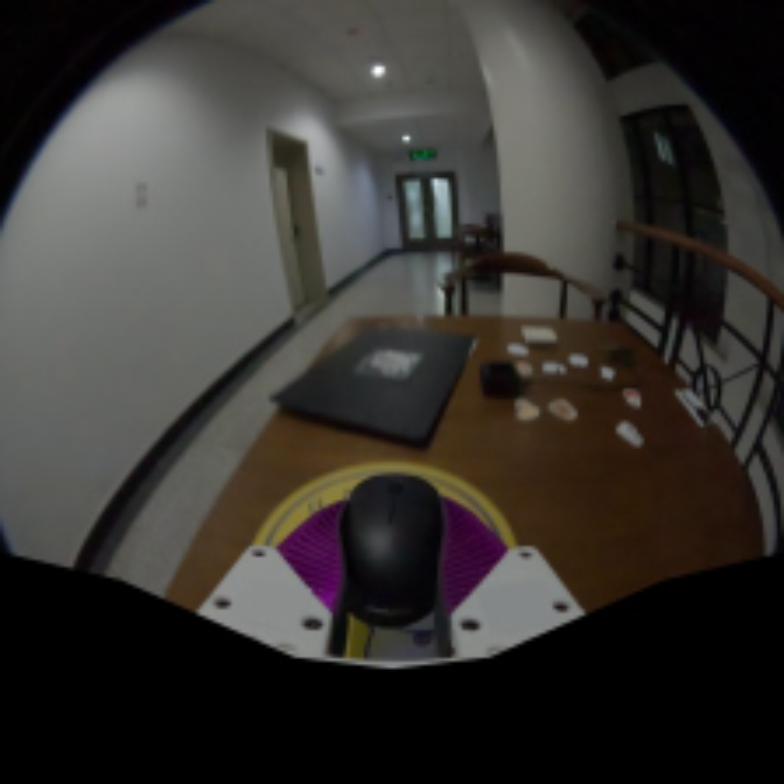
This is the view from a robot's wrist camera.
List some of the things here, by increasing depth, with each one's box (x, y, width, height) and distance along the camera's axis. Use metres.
1. round yellow mouse pad: [256, 462, 258, 84]; 0.264 m
2. small black box: [480, 364, 42, 32]; 0.388 m
3. black laptop: [273, 329, 203, 119]; 0.428 m
4. beige square object: [522, 326, 34, 20]; 0.528 m
5. wooden chair: [441, 252, 165, 70]; 1.188 m
6. double door: [396, 172, 62, 76]; 5.893 m

